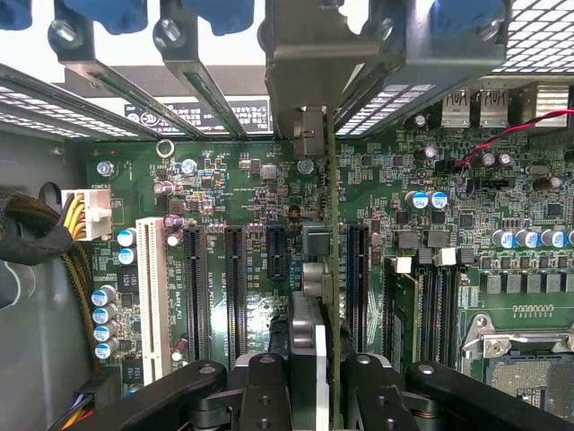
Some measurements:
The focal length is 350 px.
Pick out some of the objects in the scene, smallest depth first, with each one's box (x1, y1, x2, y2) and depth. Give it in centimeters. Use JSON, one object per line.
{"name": "metal slot bracket", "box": [153, 0, 248, 139], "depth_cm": 6.7}
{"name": "white power connector", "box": [62, 189, 112, 241], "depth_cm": 16.2}
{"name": "white PCI slot", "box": [136, 217, 171, 385], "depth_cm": 16.8}
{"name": "black expansion slot", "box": [346, 224, 370, 352], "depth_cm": 17.4}
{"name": "black expansion slot", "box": [265, 224, 287, 281], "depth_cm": 17.5}
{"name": "green motherboard", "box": [88, 129, 574, 419], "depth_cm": 17.5}
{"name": "black expansion slot", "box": [184, 226, 210, 362], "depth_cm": 17.8}
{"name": "black expansion slot", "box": [421, 267, 441, 362], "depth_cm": 17.9}
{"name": "black expansion slot", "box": [381, 259, 397, 358], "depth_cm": 17.9}
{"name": "black expansion slot", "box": [224, 226, 247, 370], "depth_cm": 18.0}
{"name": "black expansion slot", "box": [439, 267, 461, 367], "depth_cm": 18.5}

